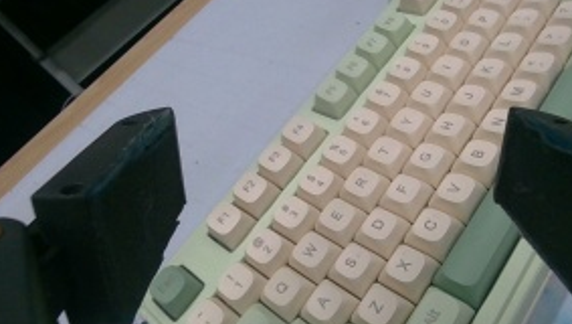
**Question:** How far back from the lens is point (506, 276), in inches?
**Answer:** 5.9

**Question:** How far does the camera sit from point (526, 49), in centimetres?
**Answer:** 20.4

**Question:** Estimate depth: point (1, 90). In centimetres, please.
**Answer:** 150.5

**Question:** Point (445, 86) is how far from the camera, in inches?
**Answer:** 8.3

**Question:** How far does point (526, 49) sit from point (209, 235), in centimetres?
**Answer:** 17.8

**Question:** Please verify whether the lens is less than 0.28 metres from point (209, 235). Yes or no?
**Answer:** yes

